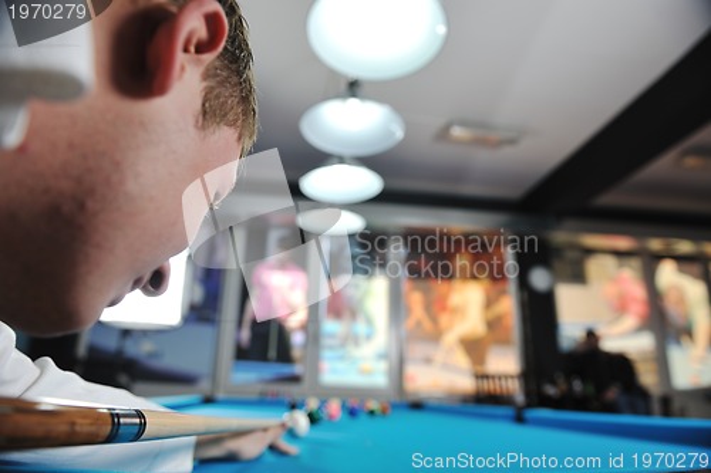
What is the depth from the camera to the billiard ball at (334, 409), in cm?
255.2
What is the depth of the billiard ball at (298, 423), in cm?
148.0
